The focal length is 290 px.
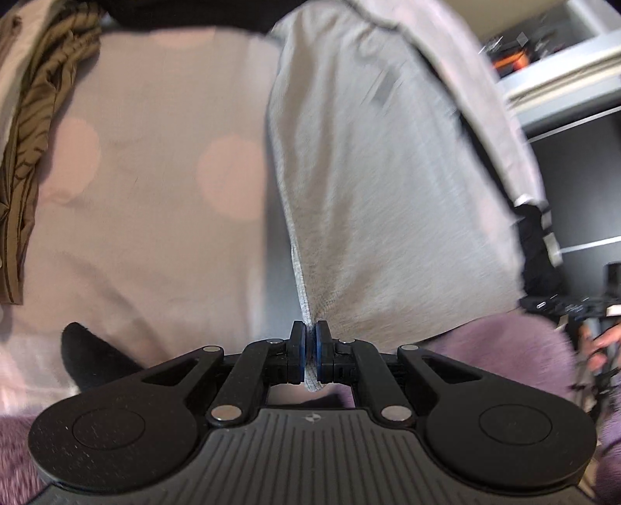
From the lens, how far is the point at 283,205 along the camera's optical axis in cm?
23.1

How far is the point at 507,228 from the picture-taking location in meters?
0.485

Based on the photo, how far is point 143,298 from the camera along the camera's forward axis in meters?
0.167

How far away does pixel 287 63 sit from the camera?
25.7cm

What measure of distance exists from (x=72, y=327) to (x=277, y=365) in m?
0.145

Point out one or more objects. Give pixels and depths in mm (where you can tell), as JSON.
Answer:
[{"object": "light grey knit garment", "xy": [380, 186], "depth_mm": 295}, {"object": "brown striped garment", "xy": [35, 128]}, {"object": "pale bedsheet", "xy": [155, 202], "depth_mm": 179}]

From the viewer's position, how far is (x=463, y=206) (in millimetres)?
389

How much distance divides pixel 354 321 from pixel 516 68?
3696 millimetres

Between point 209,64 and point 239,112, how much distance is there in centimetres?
6.1

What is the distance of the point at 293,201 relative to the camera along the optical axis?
235 mm

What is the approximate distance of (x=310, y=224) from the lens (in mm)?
241

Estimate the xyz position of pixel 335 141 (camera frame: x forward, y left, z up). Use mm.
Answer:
(272, -25, 117)

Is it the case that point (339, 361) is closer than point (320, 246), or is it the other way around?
point (339, 361)

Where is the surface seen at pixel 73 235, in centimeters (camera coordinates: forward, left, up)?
(14.5, 15.9, 1.6)

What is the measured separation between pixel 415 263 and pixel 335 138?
158 millimetres

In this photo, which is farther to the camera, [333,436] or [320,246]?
[320,246]

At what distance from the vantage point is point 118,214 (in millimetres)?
164
